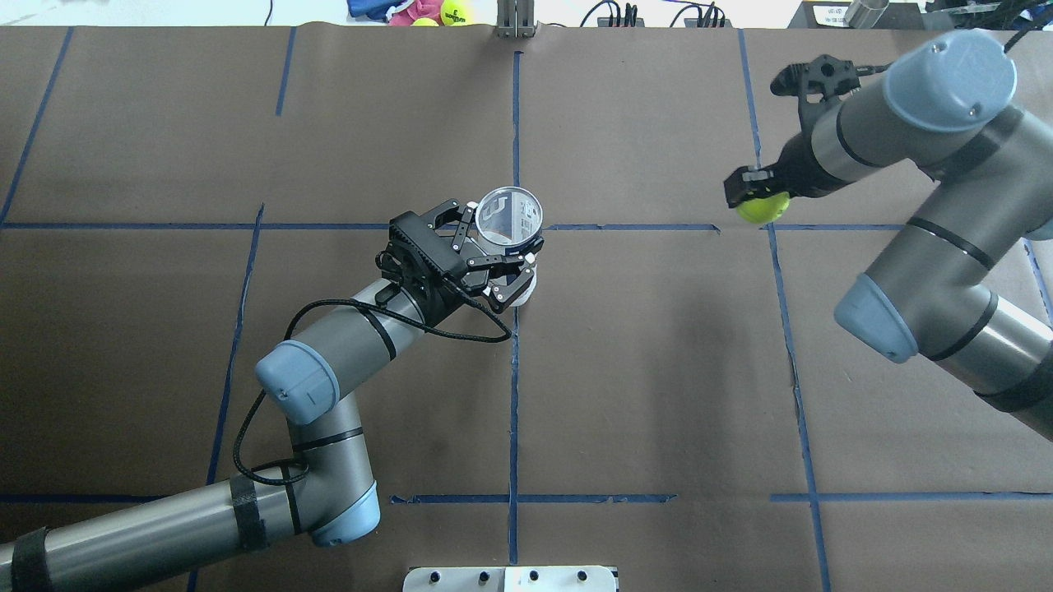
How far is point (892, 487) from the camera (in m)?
0.766
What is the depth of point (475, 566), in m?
0.715
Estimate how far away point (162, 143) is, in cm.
94.2
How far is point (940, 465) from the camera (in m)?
0.778
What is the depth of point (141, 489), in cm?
75.6
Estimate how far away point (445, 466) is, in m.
0.768
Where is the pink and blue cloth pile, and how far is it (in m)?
(391, 12), 1.156 m
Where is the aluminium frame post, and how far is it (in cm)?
(515, 18), 99.1 cm
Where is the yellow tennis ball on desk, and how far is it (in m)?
(452, 12), 1.125 m
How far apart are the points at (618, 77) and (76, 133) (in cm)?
90.7
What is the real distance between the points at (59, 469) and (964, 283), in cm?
104.6
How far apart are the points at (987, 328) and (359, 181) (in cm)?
82.0
